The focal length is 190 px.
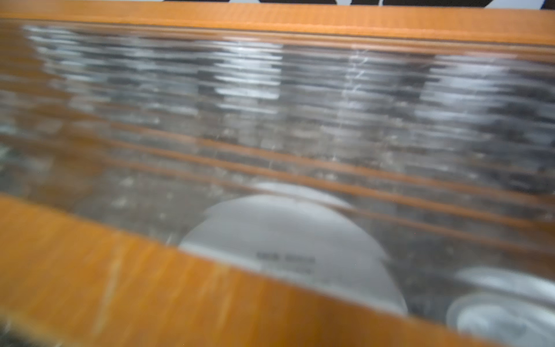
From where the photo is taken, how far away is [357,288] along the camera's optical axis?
0.07 metres

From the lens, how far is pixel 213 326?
0.07 meters

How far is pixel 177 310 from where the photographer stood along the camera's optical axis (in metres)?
0.07

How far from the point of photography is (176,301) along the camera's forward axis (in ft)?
0.23

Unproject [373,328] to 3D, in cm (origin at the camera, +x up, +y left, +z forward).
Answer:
(-4.9, -3.4, 6.8)

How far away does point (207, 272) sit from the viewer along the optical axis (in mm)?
63

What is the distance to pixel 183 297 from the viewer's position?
72 mm

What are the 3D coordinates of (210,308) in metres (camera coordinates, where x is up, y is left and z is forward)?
(-0.038, 0.020, 0.061)

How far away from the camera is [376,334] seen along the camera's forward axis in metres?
0.07

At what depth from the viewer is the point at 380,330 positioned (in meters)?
0.06

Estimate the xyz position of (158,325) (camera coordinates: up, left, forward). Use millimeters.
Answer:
(-44, 37, 62)

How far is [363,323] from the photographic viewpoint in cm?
7.3
